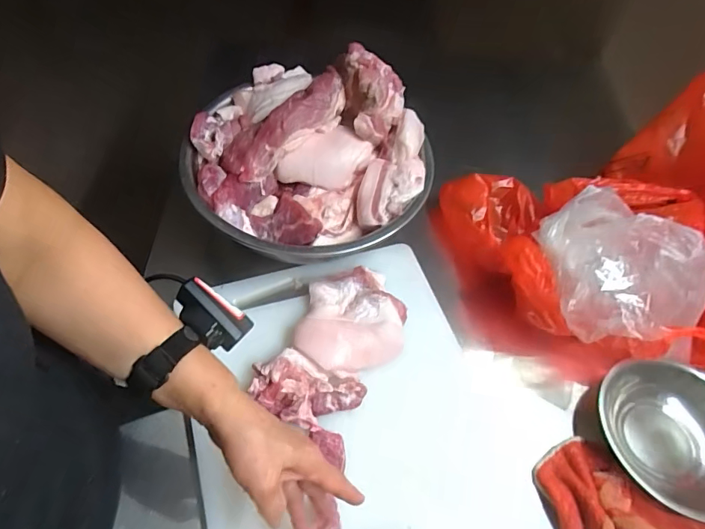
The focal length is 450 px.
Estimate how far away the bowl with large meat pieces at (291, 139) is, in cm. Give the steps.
Opposite edges: (180, 158), (433, 158)
Real size ≈ 34.3 cm
Size in pixels = 433 - 180 = 253 px
Depth = focal length * real size / size in pixels = 450 * 34.3 / 253 = 61.0 cm
